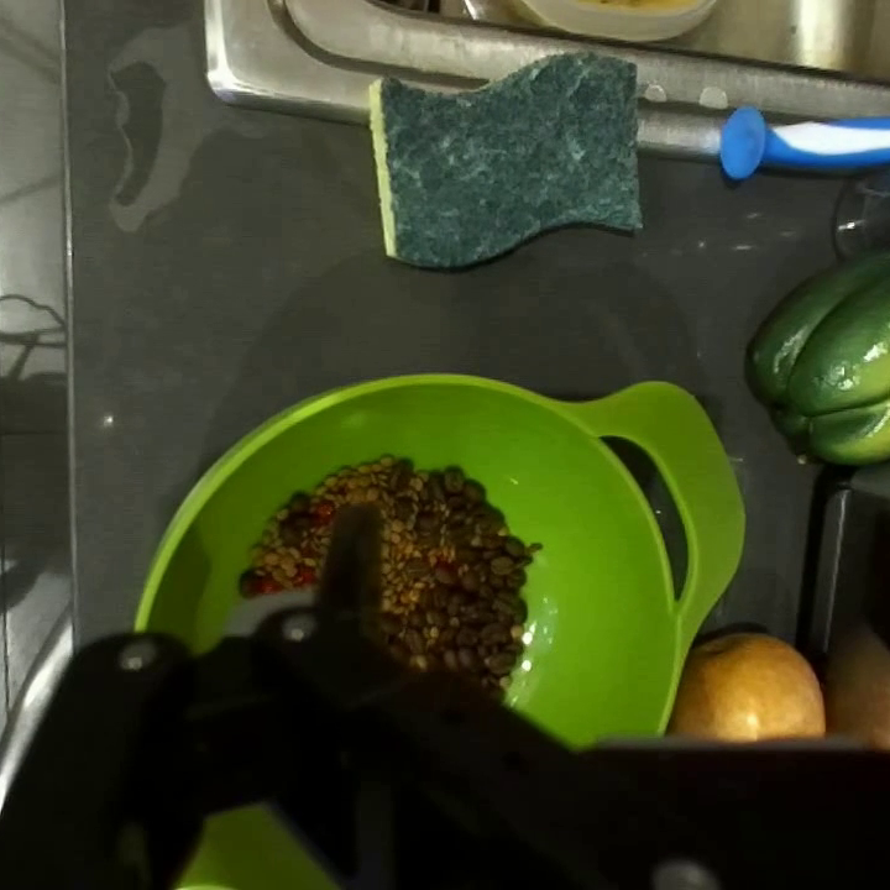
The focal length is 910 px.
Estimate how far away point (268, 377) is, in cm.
35.2
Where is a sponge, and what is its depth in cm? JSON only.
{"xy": [506, 158], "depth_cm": 35.2}
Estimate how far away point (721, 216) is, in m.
0.409
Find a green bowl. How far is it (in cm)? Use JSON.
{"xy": [611, 622], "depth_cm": 35.0}
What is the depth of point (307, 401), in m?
0.357
